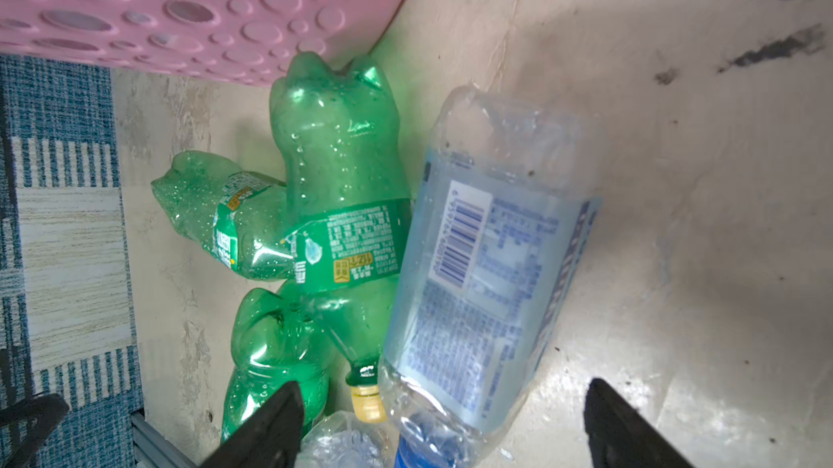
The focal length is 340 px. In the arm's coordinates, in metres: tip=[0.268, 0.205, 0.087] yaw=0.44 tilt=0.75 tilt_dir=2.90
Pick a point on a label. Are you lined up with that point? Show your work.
Label: pixel (346, 246)
Going straight down, the gripper lands at: (474, 375)
Offset right in the picture ≈ -0.060 m
Offset up in the picture ≈ 0.036 m
Picture right, in the arm's axes = (cos(yaw), sin(yaw)) = (cos(0.44), sin(0.44)) = (0.905, 0.426)
Picture up, in the arm's axes = (-sin(yaw), cos(yaw)) = (-0.426, 0.905)
Move = offset right · picture right + offset up · picture up = -0.060 · (0.905, 0.426) + 0.036 · (-0.426, 0.905) = (-0.070, 0.007) m
Goal = tip + move = (0.268, 0.205) + (-0.070, 0.007) = (0.198, 0.212) m
Length of the move = √((-0.070)² + 0.007²) = 0.070 m
Lined up (within 0.02 m)? 0.070 ≥ 0.02, so no
